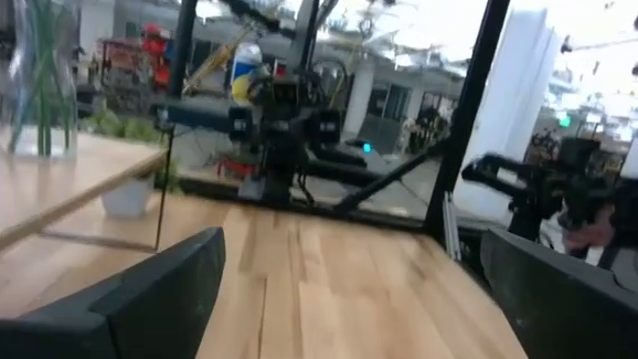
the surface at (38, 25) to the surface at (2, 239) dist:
18.9 centimetres
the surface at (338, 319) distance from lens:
44.8 centimetres
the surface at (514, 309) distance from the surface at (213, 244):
8.1 centimetres
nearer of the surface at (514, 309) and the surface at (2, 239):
The surface at (514, 309)
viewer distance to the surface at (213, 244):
9.7 centimetres
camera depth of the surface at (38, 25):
30.2 centimetres
